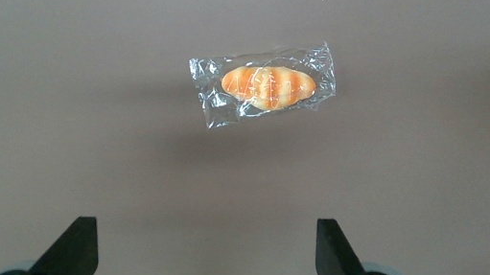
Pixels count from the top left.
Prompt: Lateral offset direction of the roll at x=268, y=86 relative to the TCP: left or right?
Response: right

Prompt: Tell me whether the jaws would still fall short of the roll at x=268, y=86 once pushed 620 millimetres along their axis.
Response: no

